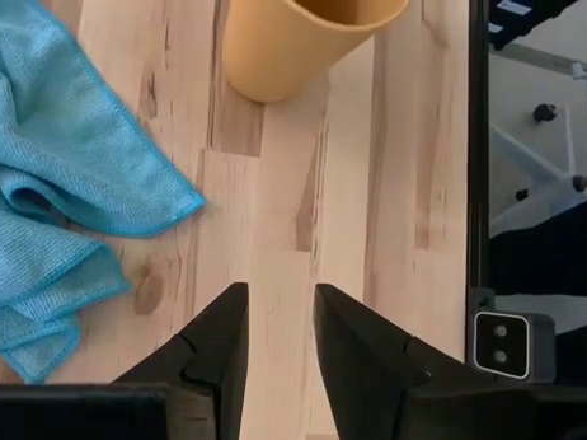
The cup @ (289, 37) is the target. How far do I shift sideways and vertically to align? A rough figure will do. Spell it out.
Right: one centimetre, then up: eight centimetres.
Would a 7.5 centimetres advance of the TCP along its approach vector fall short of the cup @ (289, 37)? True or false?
True.
